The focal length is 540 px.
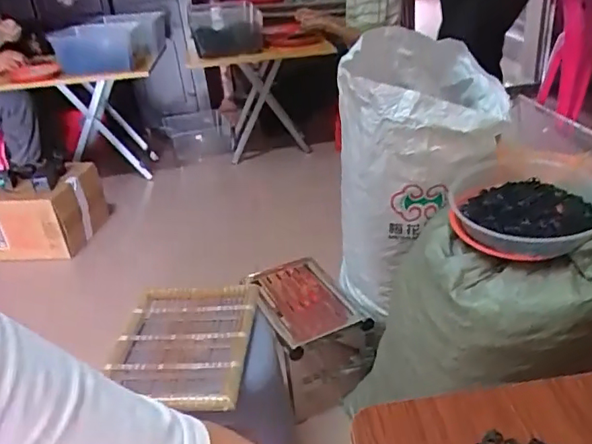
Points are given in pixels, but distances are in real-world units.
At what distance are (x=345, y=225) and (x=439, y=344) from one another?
39.8 centimetres

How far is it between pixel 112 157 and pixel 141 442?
2.390 meters

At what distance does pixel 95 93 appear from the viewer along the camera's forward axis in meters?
2.426

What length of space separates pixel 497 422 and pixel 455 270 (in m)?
0.327

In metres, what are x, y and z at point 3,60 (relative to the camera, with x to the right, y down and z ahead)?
(-1.219, -0.676, 2.329)

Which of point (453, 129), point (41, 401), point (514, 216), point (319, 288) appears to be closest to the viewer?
point (41, 401)

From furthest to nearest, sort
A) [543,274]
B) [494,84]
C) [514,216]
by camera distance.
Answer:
1. [494,84]
2. [514,216]
3. [543,274]

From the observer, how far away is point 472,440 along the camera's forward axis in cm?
46.3

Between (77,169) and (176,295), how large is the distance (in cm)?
107.7

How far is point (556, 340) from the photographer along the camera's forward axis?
0.696m

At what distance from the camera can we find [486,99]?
1016 mm

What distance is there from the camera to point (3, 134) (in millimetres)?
2223

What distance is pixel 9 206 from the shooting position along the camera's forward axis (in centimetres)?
193.4

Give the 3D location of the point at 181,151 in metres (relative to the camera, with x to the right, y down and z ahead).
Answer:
(-0.557, -0.347, 2.672)

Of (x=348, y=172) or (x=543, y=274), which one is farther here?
(x=348, y=172)

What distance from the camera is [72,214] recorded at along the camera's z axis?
1.982 meters

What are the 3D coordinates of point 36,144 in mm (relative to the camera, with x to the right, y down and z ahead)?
(-1002, -301, 2155)

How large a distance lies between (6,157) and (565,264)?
2194 mm

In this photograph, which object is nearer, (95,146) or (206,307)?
(206,307)

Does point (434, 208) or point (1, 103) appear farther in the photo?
point (1, 103)

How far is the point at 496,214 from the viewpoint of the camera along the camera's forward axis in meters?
0.808

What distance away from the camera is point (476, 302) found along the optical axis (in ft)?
2.401

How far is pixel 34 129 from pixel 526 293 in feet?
6.518
